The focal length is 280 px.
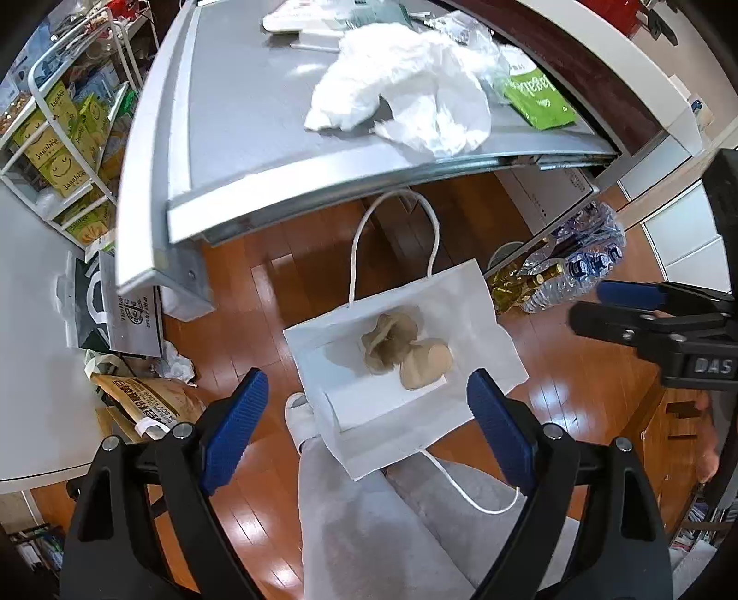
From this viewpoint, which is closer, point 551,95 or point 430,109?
point 430,109

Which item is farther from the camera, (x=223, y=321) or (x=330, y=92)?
(x=223, y=321)

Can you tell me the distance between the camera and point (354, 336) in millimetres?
533

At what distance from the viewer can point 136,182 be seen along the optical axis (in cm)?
8.3

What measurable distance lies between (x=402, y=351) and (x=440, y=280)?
0.614 ft

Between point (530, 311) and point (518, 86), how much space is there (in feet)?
2.945

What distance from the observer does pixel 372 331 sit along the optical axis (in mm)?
506

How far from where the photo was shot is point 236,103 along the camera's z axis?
12.5 cm

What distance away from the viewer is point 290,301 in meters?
0.828

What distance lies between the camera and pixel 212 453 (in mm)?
63

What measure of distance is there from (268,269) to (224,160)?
0.771 meters

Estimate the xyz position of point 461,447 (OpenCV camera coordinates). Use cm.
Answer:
(30.9, 46.9, 79.2)

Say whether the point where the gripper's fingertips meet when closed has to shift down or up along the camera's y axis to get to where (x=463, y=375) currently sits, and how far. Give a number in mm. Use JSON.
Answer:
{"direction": "down", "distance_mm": 93}

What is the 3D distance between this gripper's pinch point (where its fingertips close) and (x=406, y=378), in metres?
0.399

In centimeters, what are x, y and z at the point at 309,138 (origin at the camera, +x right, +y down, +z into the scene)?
(-2.8, -8.0, 12.1)

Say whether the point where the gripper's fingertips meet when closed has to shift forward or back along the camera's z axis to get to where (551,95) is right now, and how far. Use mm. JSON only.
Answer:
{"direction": "forward", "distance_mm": 34}

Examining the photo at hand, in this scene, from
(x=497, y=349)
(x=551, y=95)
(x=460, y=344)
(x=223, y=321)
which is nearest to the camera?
(x=551, y=95)

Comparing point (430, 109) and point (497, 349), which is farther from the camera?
point (497, 349)

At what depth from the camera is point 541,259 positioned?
2.362 ft

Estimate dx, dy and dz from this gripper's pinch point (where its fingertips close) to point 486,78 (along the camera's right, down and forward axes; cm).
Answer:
(8.2, -18.7, 0.4)

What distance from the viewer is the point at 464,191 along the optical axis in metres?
0.925

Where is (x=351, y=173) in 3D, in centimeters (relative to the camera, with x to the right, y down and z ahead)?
(-0.6, -5.3, 11.0)

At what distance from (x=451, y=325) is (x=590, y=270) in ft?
2.207

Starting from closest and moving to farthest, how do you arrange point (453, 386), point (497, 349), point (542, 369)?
point (497, 349) < point (453, 386) < point (542, 369)

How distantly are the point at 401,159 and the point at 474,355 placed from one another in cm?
34.8

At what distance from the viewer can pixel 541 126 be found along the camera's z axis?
15.3 cm

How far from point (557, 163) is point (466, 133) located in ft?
0.383
